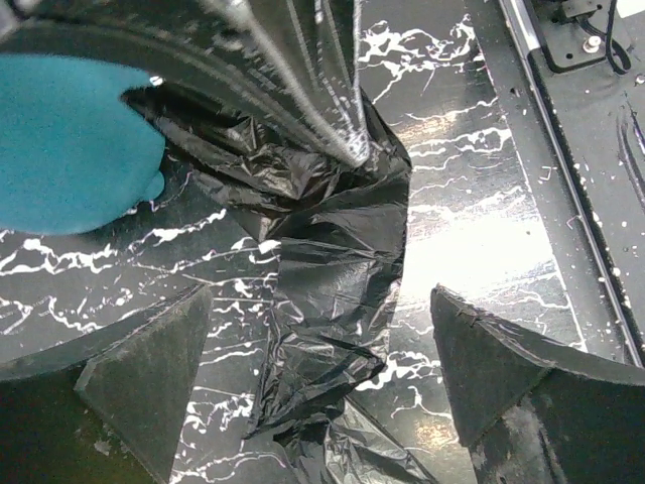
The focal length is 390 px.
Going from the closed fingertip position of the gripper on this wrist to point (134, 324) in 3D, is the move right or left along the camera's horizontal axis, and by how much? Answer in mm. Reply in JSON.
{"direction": "left", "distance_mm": 47}

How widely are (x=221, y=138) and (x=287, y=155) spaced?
1.17 inches

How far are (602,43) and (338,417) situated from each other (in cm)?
41.9

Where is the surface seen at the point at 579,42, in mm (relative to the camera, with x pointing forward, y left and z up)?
(366, -241, 191)

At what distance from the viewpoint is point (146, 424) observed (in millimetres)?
96

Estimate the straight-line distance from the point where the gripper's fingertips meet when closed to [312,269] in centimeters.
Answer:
23.0

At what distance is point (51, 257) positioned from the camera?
16.81 inches

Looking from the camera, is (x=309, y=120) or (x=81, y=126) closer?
(x=309, y=120)

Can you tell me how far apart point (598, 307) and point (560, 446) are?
0.334 m

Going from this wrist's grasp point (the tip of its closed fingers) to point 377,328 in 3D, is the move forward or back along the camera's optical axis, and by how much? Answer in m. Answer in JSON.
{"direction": "forward", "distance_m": 0.210}

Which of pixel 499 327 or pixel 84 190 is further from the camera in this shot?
pixel 84 190

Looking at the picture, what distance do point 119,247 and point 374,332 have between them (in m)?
0.281

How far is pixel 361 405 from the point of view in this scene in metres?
0.352

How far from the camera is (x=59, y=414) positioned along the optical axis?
65 mm

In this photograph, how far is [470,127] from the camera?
38.0 cm

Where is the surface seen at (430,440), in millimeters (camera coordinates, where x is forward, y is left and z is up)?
(338, -93, -169)

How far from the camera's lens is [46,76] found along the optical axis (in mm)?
250

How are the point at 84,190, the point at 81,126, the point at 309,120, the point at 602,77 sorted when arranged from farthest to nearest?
the point at 602,77
the point at 84,190
the point at 81,126
the point at 309,120

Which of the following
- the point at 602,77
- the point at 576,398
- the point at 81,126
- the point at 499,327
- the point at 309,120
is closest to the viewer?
the point at 576,398

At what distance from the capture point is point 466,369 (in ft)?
0.370

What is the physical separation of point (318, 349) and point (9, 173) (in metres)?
0.276

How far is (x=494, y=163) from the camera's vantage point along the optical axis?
1.216 ft

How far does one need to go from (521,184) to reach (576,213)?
0.055 m

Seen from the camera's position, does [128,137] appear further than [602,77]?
No

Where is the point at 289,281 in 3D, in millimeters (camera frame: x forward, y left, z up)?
(380, 33, -35)

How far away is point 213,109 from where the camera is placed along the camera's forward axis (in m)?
0.162

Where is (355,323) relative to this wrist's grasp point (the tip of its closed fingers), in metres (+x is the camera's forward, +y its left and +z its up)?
(0.214, -0.031, -0.052)
